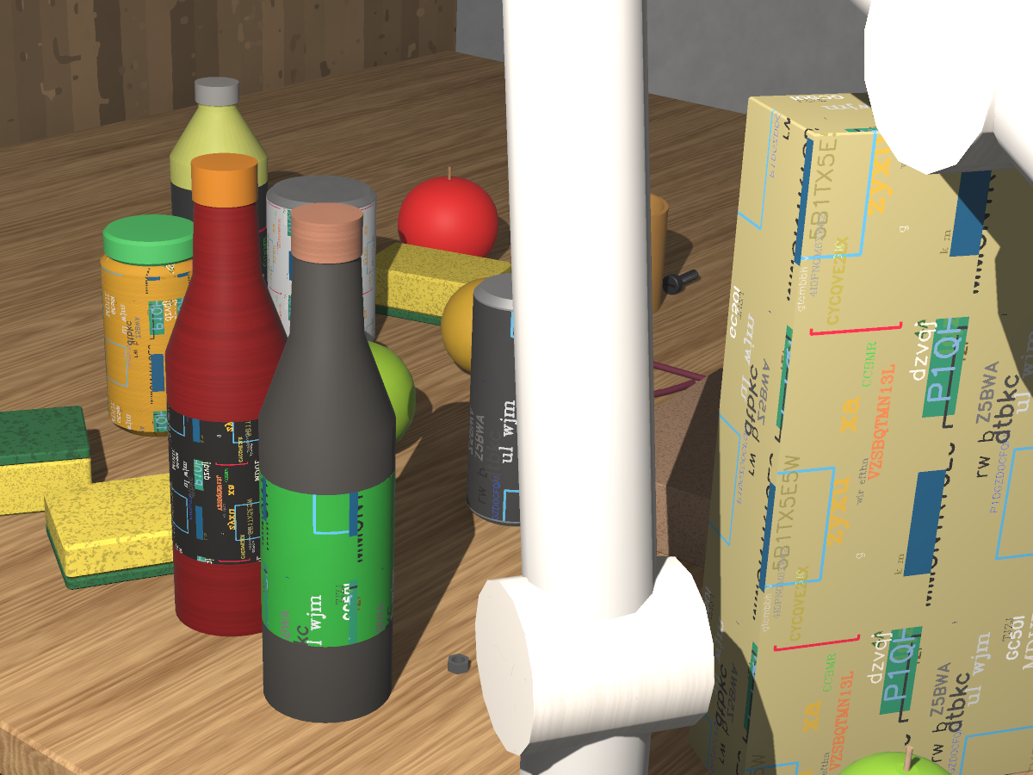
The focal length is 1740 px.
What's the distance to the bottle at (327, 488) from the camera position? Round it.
~74 cm.
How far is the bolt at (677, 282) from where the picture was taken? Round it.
~133 cm.
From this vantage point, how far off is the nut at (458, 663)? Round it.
~83 cm.
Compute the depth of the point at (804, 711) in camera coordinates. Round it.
~72 cm.
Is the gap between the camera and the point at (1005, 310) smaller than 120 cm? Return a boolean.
True
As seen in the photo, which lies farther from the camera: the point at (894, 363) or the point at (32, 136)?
The point at (32, 136).
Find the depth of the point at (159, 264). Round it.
~102 cm.
